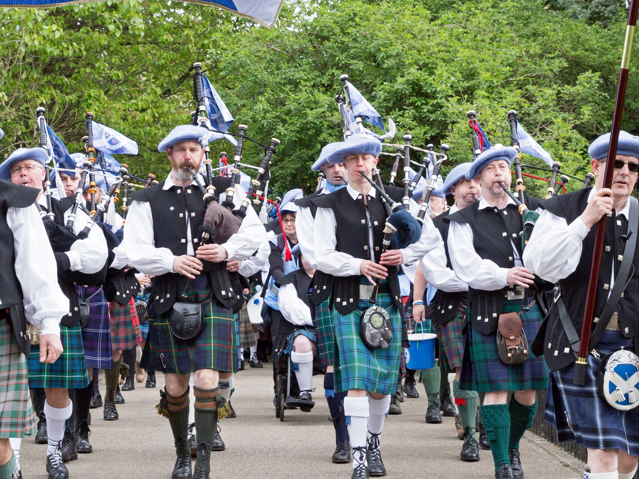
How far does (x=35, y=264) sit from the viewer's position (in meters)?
5.60

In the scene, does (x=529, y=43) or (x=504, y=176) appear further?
(x=529, y=43)

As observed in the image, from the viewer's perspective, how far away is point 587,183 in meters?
9.87

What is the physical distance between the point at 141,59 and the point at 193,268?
749 inches

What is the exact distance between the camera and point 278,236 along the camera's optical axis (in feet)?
40.4

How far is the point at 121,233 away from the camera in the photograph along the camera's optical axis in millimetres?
10766

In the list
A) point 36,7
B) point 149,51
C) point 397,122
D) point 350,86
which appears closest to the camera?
point 36,7

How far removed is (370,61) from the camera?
2107 cm

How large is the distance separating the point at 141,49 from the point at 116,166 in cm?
1247

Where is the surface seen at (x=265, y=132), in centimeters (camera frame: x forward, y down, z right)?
(2182, -172, -86)

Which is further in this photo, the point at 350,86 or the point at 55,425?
the point at 350,86

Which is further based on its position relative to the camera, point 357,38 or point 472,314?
point 357,38

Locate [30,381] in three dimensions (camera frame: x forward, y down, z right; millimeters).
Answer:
(8952, 922, -1886)

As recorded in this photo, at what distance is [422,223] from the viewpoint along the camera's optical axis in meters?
9.73

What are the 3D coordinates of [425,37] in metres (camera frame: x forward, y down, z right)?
(20.42, -3.04, 1.59)

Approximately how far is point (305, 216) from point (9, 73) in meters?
15.2

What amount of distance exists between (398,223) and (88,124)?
7537mm

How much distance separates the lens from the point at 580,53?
22373 millimetres

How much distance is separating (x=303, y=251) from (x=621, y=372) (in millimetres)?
3092

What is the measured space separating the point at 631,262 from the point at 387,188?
3.79m

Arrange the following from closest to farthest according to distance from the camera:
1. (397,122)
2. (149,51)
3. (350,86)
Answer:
(350,86)
(397,122)
(149,51)

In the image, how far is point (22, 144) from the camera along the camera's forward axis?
22.7 meters

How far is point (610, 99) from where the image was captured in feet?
73.3
